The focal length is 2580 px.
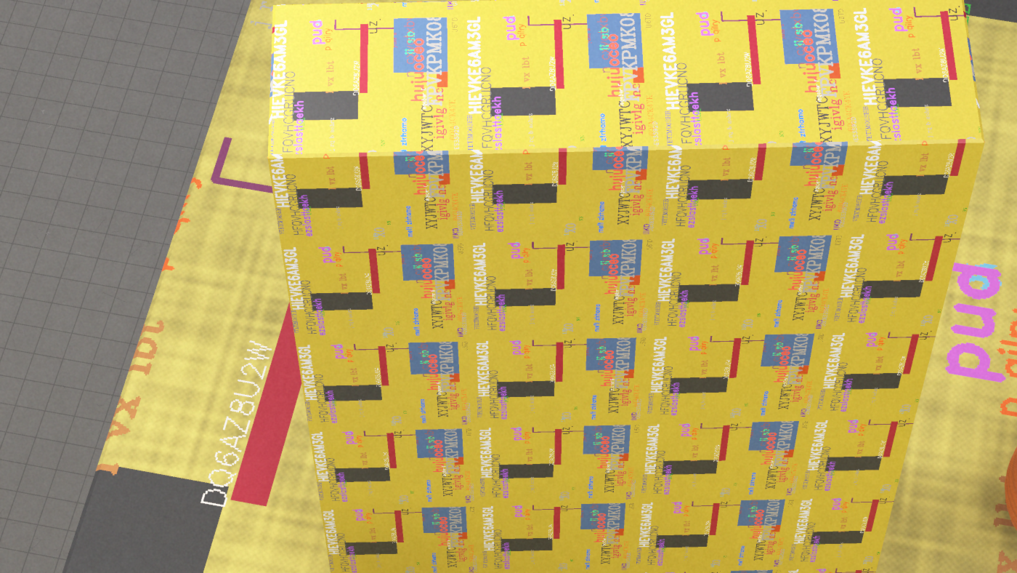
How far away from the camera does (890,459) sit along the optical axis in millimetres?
845

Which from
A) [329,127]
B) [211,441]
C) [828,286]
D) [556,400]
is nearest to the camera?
[329,127]

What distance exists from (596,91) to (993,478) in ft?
1.048

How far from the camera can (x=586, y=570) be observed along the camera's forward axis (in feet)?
2.986

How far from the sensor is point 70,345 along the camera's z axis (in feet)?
5.606

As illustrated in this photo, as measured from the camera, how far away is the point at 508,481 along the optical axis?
2.796 ft

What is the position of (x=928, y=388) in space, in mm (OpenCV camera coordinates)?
(158, 38, 975)

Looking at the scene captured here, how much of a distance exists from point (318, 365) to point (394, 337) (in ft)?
0.094

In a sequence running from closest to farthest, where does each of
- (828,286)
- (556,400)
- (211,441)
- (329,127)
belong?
(329,127), (828,286), (556,400), (211,441)

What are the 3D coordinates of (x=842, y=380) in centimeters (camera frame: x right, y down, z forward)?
(10.3, 2.9, 80.1)

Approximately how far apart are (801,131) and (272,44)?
0.147 metres

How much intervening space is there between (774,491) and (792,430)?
1.67 inches

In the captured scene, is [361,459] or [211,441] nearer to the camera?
[361,459]

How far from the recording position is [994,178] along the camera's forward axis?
1.025 meters

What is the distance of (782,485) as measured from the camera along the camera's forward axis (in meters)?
0.859

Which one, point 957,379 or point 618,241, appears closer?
point 618,241

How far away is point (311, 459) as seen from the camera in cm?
96.1

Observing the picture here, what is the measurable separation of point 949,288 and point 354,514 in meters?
0.268

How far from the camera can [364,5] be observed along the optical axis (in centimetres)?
72.0

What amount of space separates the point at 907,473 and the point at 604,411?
0.609 ft

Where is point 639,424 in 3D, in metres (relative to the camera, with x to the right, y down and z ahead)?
(0.042, 0.044, 0.822)

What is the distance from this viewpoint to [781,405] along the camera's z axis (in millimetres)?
813
